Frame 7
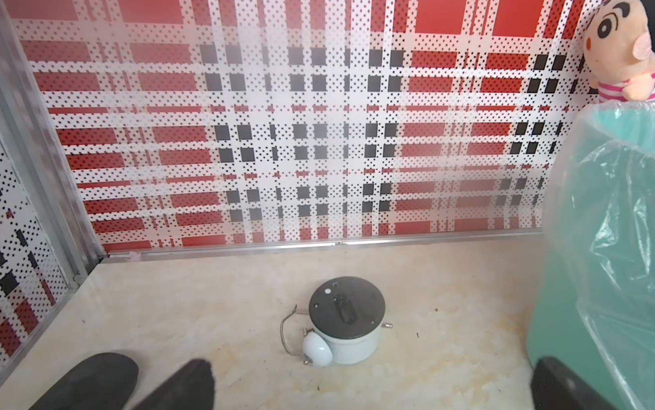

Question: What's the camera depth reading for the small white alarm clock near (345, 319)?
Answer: That's 374 mm.

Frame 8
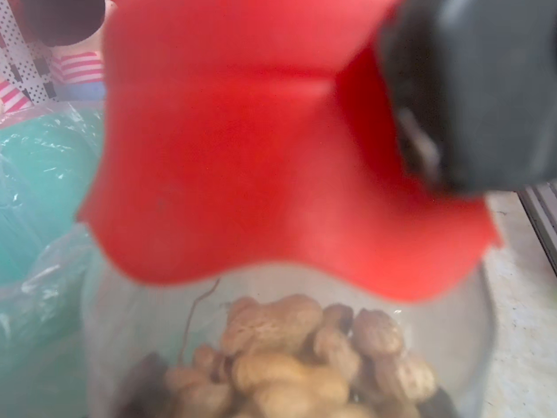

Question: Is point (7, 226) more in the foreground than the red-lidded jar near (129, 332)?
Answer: No.

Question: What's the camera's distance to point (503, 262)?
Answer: Approximately 429 mm.

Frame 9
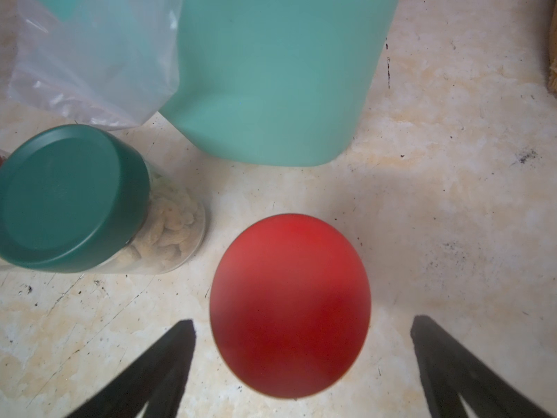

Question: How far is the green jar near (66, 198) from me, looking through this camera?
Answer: About 145 mm.

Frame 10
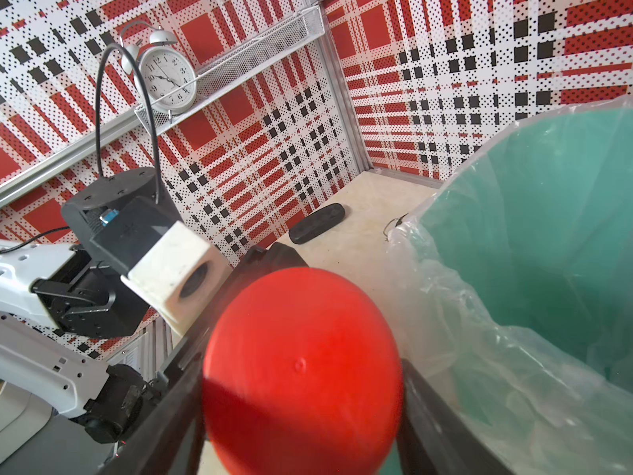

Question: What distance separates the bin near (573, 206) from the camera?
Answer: Roughly 268 mm from the viewpoint.

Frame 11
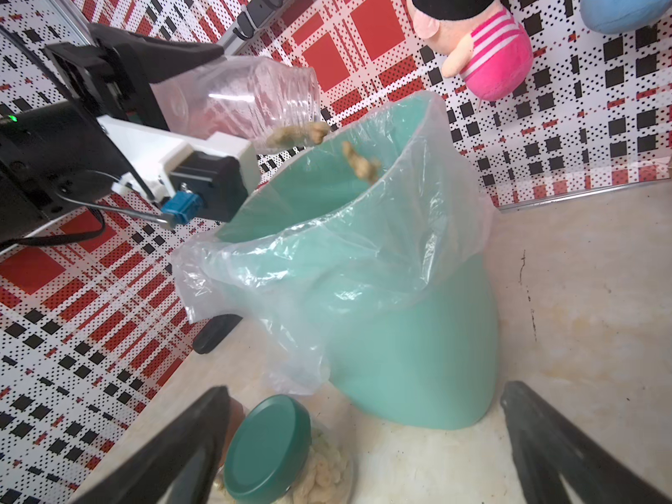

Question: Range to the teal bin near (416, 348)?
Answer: Roughly 205 mm from the viewpoint.

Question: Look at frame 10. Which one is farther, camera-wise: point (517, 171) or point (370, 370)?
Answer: Point (517, 171) is farther.

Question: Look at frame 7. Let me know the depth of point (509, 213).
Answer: About 612 mm.

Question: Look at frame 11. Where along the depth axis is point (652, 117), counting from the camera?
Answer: The depth is 343 mm.

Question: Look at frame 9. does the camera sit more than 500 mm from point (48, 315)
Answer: No.

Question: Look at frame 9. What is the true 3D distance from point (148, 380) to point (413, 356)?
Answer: ~203 mm

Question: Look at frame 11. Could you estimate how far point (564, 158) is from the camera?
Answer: That's 426 mm.

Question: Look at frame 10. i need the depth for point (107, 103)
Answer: The depth is 523 mm.

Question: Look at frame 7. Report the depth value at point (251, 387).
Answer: 369 mm, roughly.

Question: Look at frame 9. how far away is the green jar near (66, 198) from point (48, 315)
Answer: That's roughly 173 mm.

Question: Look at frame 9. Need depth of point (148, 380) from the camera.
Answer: Approximately 73 mm.

